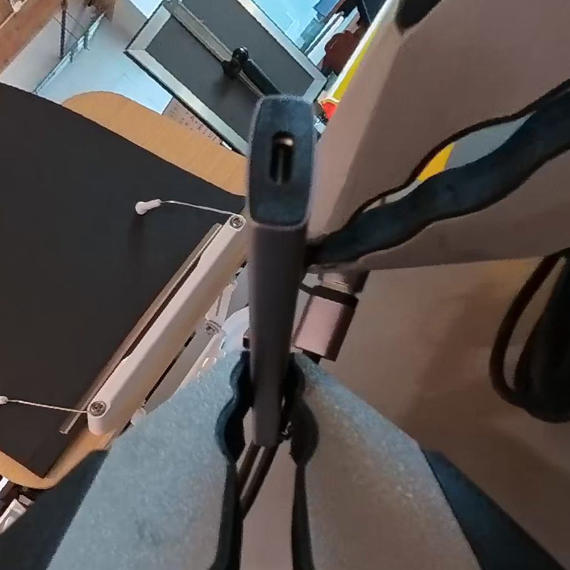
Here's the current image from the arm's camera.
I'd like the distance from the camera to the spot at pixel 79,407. approx. 0.364 meters
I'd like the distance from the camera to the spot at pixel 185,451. approx. 0.089 meters
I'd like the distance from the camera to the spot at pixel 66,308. approx. 0.409 meters
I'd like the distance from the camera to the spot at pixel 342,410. approx. 0.103 meters
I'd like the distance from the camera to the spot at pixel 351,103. approx. 0.113 meters
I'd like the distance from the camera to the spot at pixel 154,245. approx. 0.442 meters
